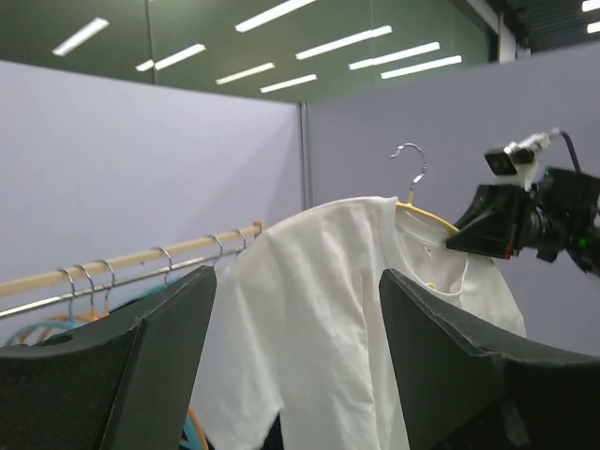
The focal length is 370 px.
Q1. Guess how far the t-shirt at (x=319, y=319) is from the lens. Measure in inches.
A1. 15.2

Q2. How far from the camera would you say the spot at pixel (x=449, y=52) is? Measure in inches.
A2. 131.2

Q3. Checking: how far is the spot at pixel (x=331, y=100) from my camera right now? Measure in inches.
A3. 45.9

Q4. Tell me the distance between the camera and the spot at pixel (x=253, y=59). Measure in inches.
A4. 74.5

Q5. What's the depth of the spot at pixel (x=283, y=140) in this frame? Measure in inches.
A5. 45.9

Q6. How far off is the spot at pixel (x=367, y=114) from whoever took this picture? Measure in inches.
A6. 43.1

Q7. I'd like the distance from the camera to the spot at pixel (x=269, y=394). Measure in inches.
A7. 15.2

